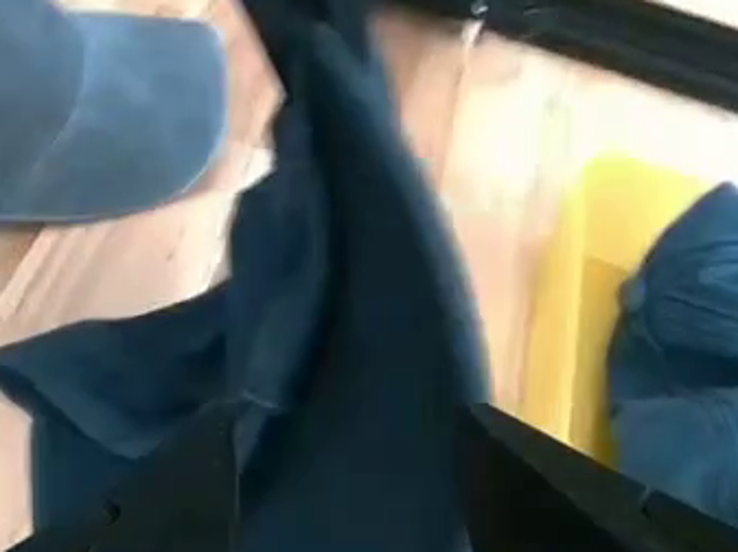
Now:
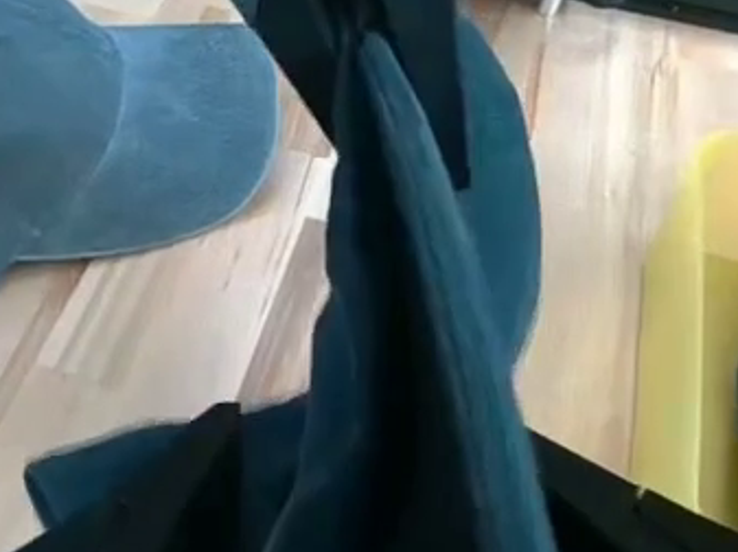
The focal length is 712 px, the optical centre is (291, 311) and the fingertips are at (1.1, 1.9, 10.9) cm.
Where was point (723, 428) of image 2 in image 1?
[592, 398]
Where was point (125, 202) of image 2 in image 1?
[81, 173]
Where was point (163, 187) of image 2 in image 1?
[117, 161]
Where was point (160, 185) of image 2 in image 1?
[115, 159]
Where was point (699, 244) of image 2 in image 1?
[581, 247]
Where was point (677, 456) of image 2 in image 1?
[555, 419]
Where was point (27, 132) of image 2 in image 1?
out of view
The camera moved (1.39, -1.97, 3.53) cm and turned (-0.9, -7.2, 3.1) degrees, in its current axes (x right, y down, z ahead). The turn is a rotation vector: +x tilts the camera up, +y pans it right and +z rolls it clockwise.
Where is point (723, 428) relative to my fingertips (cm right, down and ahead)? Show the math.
In image 1: (592, 398)
Lens distortion: small
Corrected for the turn = (592, 398) rotated by (0.9, 7.2, -3.1) degrees = (708, 372)
Shift in y = 372 - 428 = -56 px
Pixels from centre = 372 - 311 = 61 px
Depth = (focal length * move down - pixels from centre * move ahead) / shift = (712 * (-1.97) - 61 * 3.53) / (-56) = (-1402.64 - 215.33) / (-56) = -1617.97 / (-56) = 28.9 cm
Right of the camera: about 17.7 cm
Down from the camera: about 4.8 cm
From the fingertips = (right, down, depth) - fingertips = (17.7, 4.8, 28.9) - (1.1, 1.9, 10.9) = (16.6, 2.9, 18.0) cm
Between the fingers? no
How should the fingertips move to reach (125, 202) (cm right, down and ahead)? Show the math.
In image 1: (81, 173)
Lens distortion: small
Corrected for the turn = (81, 173) rotated by (0.9, 7.2, -3.1) degrees = (168, 174)
Shift in x = 168 - 125 = 43 px
Pixels from centre = 168 - 291 = -123 px
Depth = (focal length * move right - pixels from centre * move ahead) / shift = (712 * 1.39 - (-123) * 3.53) / 43 = (989.68 - (-434.19)) / 43 = 1423.87 / 43 = 33.1 cm
Right of the camera = (x - centre x) * depth / focal length = (125 - 291) * 33.1 / 712 = -7.7 cm
Down from the camera = (y - centre y) * depth / focal length = (202 - 311) * 33.1 / 712 = -5.1 cm
From the fingertips = (right, down, depth) - fingertips = (-7.7, -5.1, 33.1) - (1.1, 1.9, 10.9) = (-8.8, -7.0, 22.2) cm
Between the fingers? no
